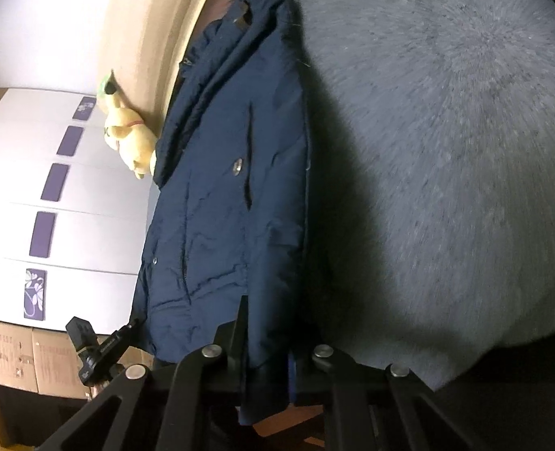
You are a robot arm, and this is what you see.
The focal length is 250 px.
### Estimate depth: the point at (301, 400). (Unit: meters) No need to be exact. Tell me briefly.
From where the picture was taken, the point at (301, 400) is about 0.06 m away.

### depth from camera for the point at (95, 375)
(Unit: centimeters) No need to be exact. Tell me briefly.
Relative to the camera, the point at (95, 375) sits at a depth of 27 cm.

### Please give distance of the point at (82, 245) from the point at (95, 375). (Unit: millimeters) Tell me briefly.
Going straight from the point at (82, 245) to the point at (95, 375) covers 1192 mm.

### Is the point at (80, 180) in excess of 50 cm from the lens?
Yes

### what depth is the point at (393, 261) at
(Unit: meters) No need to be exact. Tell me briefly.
The distance between the lens and the point at (393, 261) is 0.11 m.

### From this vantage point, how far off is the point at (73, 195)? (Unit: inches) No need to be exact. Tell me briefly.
The camera is separated from the point at (73, 195) by 46 in.

